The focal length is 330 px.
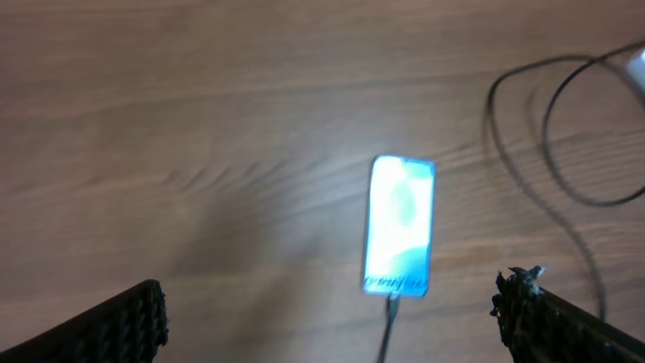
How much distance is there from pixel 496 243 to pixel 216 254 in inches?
13.15

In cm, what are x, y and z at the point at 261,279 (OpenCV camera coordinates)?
(-7.0, 11.0, 36.9)

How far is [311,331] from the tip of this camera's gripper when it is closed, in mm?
303

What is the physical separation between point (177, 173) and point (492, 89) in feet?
1.34

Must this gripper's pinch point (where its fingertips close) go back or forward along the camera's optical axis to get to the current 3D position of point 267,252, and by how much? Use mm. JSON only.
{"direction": "forward", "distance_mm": 278}

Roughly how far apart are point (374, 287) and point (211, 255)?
0.616 ft

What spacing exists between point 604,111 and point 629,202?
0.12m

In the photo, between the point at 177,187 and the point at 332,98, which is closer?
the point at 177,187

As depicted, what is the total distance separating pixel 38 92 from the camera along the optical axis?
374 mm

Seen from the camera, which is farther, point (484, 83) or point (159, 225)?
point (484, 83)

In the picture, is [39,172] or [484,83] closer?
[39,172]

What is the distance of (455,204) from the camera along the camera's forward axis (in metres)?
0.40

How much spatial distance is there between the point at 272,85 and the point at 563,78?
390mm

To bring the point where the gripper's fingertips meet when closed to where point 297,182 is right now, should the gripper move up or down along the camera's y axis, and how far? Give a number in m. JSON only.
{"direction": "up", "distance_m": 0.034}

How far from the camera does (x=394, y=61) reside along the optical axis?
420 millimetres

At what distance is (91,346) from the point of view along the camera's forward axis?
2.51 inches

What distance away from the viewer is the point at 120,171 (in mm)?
371

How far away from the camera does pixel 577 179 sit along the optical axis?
0.42 meters

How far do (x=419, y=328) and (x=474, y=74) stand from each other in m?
0.33

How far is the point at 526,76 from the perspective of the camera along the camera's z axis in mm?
434

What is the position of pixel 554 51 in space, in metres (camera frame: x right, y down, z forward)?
(0.316, -0.177, 0.443)

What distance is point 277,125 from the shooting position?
1.294ft

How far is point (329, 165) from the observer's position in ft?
1.29

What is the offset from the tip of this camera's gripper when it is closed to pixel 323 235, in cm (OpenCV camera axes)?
(0.0, 2.9, 28.6)

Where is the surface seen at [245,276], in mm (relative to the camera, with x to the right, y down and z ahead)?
(-88, 107, 367)
